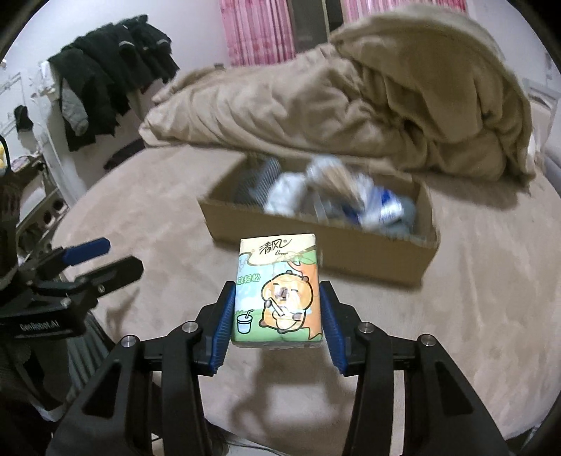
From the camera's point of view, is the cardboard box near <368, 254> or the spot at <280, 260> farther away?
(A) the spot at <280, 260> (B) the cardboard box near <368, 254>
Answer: B
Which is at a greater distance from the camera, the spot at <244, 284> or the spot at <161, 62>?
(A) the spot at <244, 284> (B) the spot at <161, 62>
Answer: B
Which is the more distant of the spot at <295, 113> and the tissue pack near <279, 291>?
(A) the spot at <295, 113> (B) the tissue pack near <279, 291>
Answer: A
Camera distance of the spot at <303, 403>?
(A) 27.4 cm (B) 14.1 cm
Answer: B
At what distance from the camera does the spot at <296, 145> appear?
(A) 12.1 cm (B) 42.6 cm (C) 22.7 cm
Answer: B
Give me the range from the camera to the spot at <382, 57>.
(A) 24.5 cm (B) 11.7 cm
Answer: A
